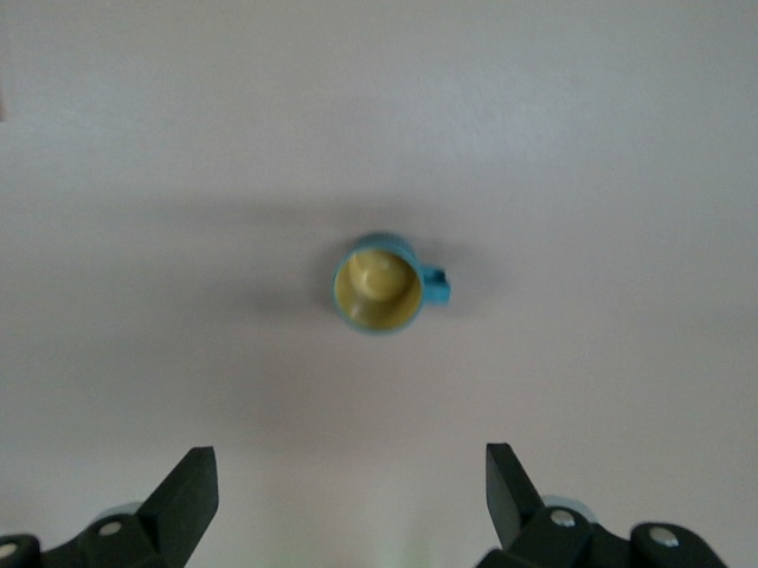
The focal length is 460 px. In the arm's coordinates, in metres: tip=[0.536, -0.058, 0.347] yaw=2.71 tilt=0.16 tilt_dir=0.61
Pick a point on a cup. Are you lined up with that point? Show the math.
Cup: at (383, 286)
Where the gripper would land: (393, 263)
Error right in the picture ≈ -0.011 m
Error up in the picture ≈ -0.026 m
Picture right, in the arm's axes = (cos(yaw), sin(yaw)) = (cos(2.71), sin(2.71)) = (-0.908, 0.418)
Picture up, in the arm's axes = (-sin(yaw), cos(yaw)) = (-0.418, -0.908)
Move = error right · picture right + error up · picture up = -0.011 · (-0.908, 0.418) + (-0.026) · (-0.418, -0.908) = (0.021, 0.019) m
Target = tip + move = (0.536, -0.058) + (0.021, 0.019) = (0.557, -0.039) m
Length of the move = √(0.021² + 0.019²) = 0.028 m
Lined up (within 0.02 m)? 0.028 ≥ 0.02, so no
